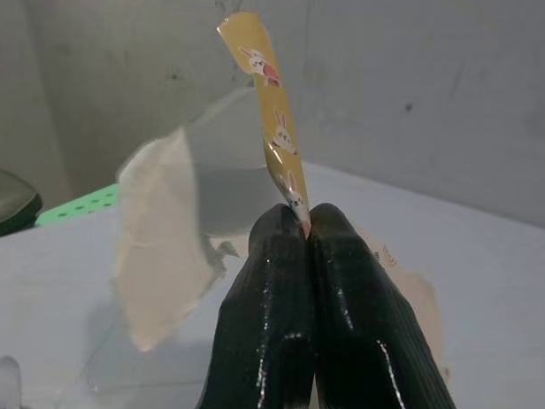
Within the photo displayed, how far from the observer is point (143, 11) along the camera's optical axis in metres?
0.842

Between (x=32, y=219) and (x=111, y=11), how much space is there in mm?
577

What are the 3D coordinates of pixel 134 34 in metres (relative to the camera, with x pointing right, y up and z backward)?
(-0.346, 0.426, -0.886)

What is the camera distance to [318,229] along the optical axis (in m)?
0.082

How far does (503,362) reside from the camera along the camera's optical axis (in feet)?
0.824

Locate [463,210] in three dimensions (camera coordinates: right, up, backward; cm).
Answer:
(26.3, -0.8, -49.1)

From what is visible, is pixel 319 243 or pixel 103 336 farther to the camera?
pixel 103 336

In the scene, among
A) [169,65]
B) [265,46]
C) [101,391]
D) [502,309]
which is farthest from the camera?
[169,65]

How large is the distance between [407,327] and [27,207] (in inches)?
40.52

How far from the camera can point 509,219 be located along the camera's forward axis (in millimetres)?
466

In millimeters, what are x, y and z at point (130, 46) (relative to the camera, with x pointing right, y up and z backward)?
(-367, 408, -913)

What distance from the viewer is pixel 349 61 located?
1.804ft

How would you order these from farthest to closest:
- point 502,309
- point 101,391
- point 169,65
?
point 169,65, point 502,309, point 101,391

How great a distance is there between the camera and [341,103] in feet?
1.903

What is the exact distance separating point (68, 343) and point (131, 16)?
0.869 m

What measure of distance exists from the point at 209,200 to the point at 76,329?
0.200 metres

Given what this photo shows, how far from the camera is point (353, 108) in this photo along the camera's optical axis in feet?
1.863

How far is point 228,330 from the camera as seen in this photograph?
0.061 m

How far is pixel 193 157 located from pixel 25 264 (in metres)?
0.296

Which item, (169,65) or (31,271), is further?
(169,65)

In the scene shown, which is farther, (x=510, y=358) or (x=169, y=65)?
(x=169, y=65)

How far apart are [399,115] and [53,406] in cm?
51.3

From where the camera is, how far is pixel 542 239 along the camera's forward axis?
1.388 feet
